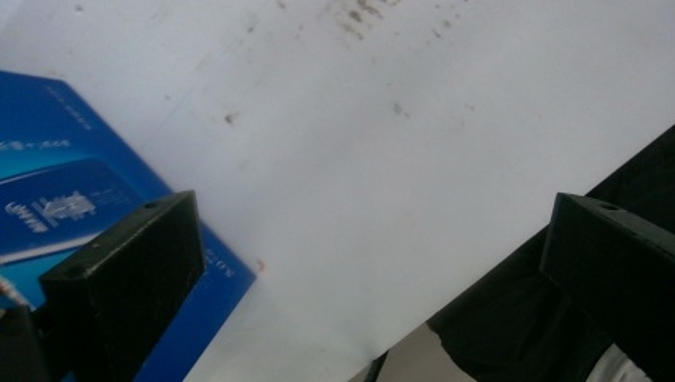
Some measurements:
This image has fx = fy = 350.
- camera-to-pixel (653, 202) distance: 38.6 cm
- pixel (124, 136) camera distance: 30.9 cm
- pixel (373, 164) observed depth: 29.9 cm
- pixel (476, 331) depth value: 45.4 cm
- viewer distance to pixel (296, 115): 29.5 cm
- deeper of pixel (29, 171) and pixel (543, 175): Pixel (543, 175)
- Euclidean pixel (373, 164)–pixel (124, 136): 22.4 cm
